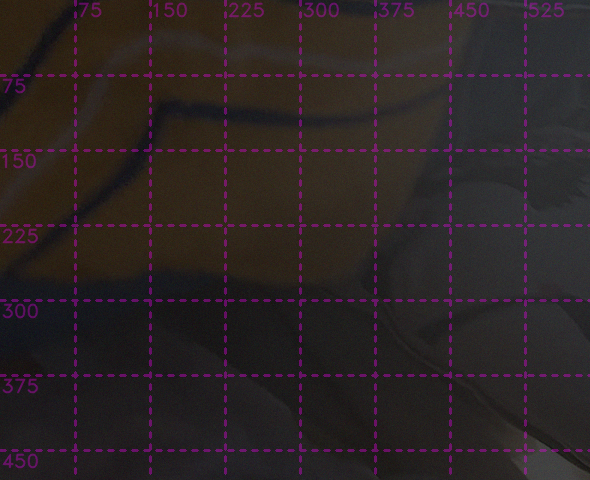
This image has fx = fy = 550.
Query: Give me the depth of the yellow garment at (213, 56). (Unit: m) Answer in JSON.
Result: {"answer_m": 0.141}
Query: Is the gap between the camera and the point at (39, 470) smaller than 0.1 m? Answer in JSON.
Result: {"answer": false}
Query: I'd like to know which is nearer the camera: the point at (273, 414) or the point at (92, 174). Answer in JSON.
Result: {"answer": "point at (92, 174)"}
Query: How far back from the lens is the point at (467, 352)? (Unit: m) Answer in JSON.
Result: {"answer_m": 0.286}
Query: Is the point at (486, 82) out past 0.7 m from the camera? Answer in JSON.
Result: {"answer": false}
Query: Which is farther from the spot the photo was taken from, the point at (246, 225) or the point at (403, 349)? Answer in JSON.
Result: {"answer": "point at (403, 349)"}
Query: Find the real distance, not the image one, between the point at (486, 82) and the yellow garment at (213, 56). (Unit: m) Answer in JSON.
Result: {"answer_m": 0.326}
